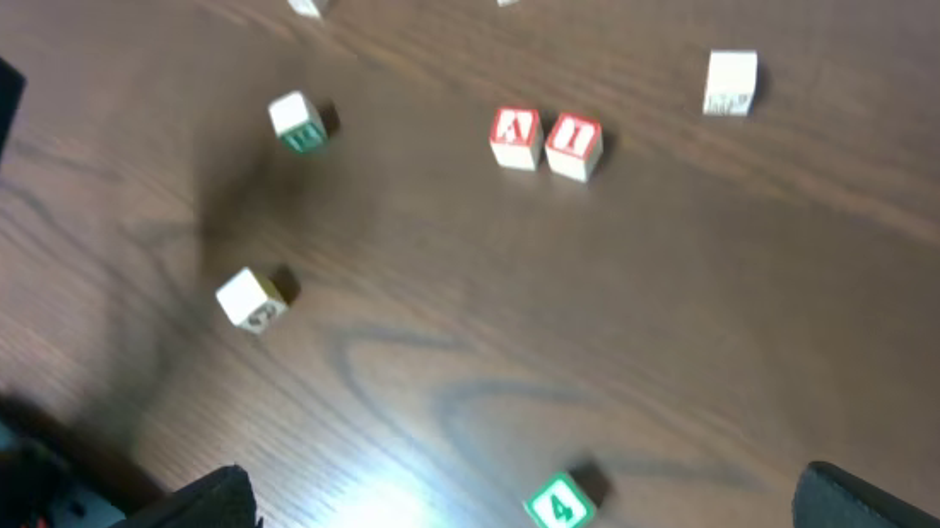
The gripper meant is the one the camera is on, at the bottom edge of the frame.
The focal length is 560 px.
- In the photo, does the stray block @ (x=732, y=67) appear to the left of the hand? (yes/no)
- no
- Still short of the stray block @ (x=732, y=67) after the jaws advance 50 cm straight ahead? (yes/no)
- no
